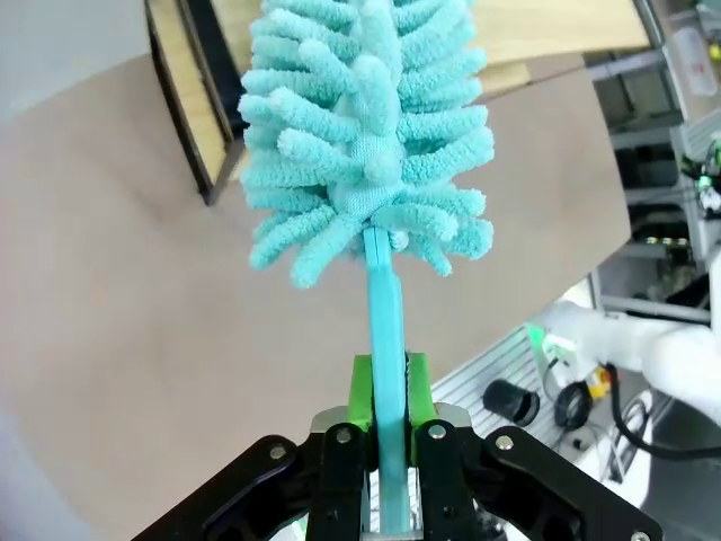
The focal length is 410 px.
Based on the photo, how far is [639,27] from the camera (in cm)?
27.4

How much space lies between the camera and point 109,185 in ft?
1.35

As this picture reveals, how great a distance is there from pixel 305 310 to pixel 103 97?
38.3 centimetres

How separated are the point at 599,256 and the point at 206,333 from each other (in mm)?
758

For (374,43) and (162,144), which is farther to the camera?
(162,144)

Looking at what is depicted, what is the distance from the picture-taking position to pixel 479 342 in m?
0.65

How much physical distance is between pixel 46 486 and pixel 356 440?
22.86 inches

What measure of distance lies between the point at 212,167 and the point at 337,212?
0.738 ft

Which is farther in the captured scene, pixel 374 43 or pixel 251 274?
pixel 251 274

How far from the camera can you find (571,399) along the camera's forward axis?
37.59 inches

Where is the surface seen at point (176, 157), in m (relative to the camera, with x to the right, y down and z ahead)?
(-0.224, -0.145, 0.442)

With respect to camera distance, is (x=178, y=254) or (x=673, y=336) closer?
(x=178, y=254)

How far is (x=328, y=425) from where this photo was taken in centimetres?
11.7

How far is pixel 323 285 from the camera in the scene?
533 millimetres

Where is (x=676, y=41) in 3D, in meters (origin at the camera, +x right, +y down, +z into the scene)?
(1.259, -0.947, 1.071)

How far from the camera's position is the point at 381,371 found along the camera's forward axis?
0.411ft

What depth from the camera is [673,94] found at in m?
2.34
